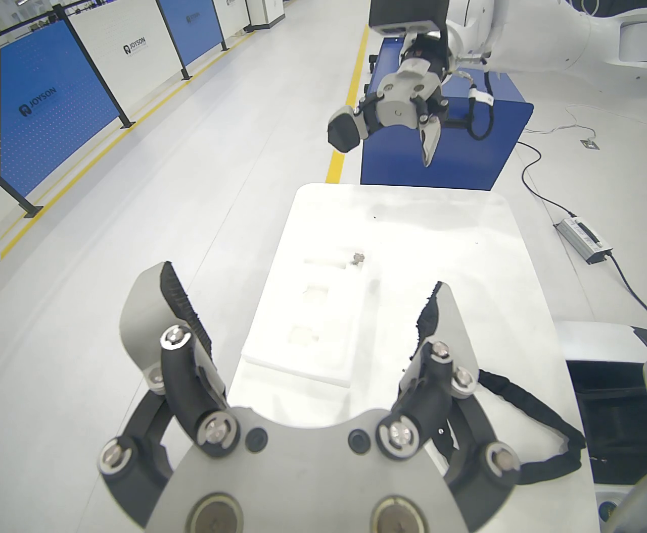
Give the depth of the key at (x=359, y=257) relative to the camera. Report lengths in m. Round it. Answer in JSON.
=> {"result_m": 0.5}
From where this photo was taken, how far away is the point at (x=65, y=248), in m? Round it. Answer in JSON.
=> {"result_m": 1.6}
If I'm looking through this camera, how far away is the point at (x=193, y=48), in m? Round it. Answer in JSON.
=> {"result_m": 3.5}
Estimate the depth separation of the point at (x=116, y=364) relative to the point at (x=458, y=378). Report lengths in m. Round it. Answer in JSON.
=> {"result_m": 1.0}
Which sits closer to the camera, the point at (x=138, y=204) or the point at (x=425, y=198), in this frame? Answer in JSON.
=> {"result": "point at (x=425, y=198)"}
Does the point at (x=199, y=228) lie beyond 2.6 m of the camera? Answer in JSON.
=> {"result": false}
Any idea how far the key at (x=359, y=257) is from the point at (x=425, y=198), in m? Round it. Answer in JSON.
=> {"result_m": 0.3}
